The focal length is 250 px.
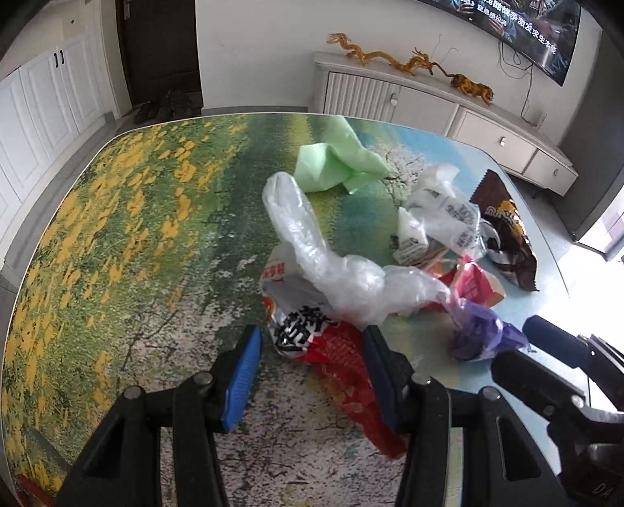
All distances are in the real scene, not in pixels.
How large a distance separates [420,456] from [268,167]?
0.715 feet

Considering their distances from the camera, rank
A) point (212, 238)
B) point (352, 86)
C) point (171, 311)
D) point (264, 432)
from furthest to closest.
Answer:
1. point (352, 86)
2. point (212, 238)
3. point (171, 311)
4. point (264, 432)

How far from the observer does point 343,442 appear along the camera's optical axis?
9.6 centimetres

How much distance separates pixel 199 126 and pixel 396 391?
0.32 meters

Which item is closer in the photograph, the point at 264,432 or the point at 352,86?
the point at 264,432

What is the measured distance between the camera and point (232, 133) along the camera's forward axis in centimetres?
24.3

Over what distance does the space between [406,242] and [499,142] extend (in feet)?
4.36

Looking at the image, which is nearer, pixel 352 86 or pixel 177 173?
pixel 177 173

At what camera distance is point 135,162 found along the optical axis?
213 millimetres

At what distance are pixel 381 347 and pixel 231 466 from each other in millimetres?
95

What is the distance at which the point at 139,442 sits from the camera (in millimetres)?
41

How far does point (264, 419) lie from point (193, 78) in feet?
6.71

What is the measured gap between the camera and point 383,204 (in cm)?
19.3

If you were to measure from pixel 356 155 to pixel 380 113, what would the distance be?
930 millimetres

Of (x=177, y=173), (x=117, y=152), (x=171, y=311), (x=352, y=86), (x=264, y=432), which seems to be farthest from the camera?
(x=352, y=86)

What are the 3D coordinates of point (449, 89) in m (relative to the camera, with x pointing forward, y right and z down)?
(0.811, 0.610, -0.744)

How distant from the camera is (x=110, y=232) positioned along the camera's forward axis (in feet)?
0.52

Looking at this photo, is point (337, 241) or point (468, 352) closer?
point (468, 352)

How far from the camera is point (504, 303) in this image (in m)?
0.15

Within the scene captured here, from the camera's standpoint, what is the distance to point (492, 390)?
0.199 feet

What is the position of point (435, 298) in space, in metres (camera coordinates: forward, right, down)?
(0.111, 0.061, 0.022)

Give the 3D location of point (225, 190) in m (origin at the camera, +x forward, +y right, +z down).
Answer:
(0.188, -0.070, -0.051)

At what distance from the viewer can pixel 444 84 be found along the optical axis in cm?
86.1
